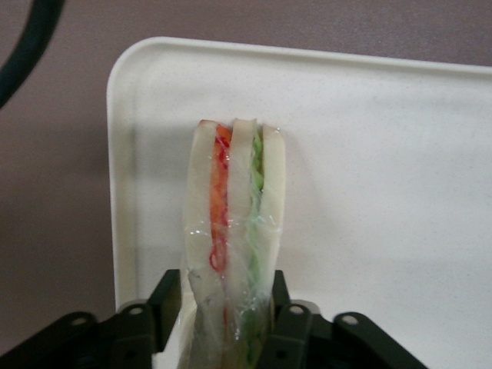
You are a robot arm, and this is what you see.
Input: how far the cream tray at (384, 153) from gripper fingers
Use centimetres.
Output: approx. 11.8cm
Input: How far away from the fingertips is the sandwich at (234, 199), in centimetres?
Output: approx. 5.3cm
